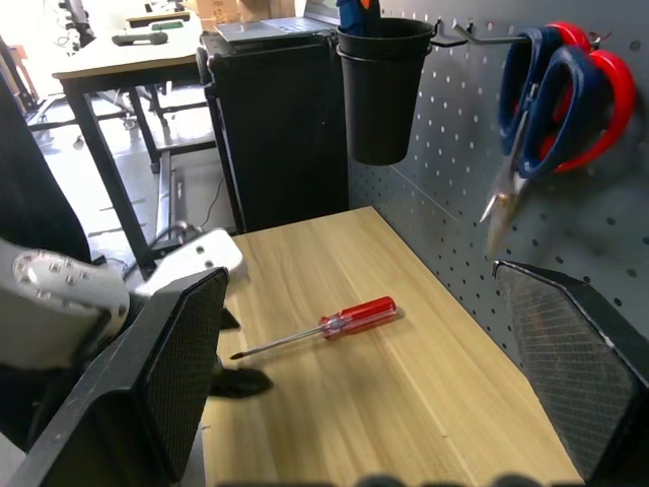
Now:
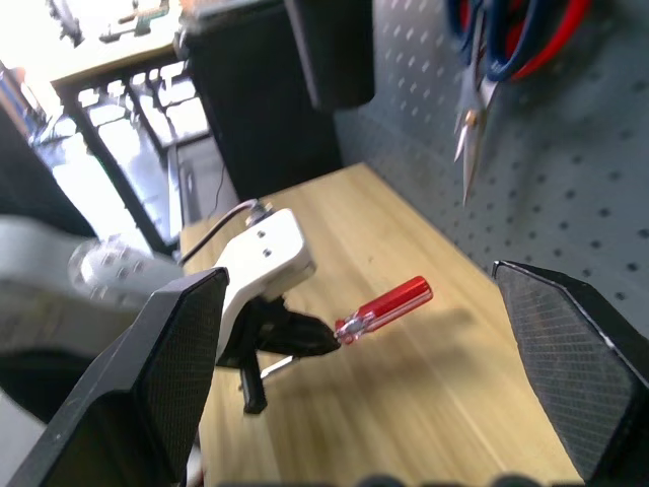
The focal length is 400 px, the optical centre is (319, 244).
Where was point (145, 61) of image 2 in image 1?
[156, 68]
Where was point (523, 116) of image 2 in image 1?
[550, 202]
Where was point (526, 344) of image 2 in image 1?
on the gripper
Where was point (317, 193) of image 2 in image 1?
[327, 230]
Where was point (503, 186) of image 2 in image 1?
[519, 258]
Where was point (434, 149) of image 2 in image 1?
[452, 210]
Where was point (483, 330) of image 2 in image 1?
[487, 390]
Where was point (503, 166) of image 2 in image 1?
[522, 241]
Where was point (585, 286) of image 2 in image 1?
on the gripper
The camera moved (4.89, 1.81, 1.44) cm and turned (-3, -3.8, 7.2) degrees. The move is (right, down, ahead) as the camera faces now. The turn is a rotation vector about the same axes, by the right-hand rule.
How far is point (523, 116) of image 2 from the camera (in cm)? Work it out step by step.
Same point in image 1: (550, 202)
Lens distortion: small
With the camera's turn undone = (550, 202) rotated by (3, 3.8, -7.2) degrees = (580, 147)
Shift in x = 580 − 523 = 57 px
Pixels from centre = 580 − 319 = 261 px
Depth = (focal length × move right − pixels from centre × move ahead) ÷ shift = (400 × 4.89 − 261 × 1.44) ÷ 57 = (1956 − 375.84) ÷ 57 = 1580.16 ÷ 57 = 27.7 cm
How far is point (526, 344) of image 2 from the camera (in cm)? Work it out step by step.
Same point in image 1: it moves with the camera, so can't triangulate
Depth ≈ 9.1 cm
